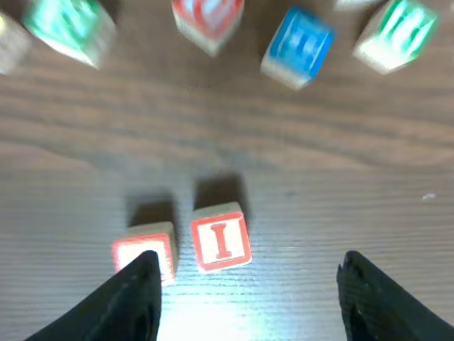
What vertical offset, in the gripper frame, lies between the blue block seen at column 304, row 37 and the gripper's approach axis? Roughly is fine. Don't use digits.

Up forty-two millimetres.

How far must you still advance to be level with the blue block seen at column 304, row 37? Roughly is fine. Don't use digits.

One hundred thirty-four millimetres.

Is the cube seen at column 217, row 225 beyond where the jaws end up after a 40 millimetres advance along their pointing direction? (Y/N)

Y.

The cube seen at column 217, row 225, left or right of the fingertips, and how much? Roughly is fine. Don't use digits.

Left sixteen millimetres.

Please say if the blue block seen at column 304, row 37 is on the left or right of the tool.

Right.

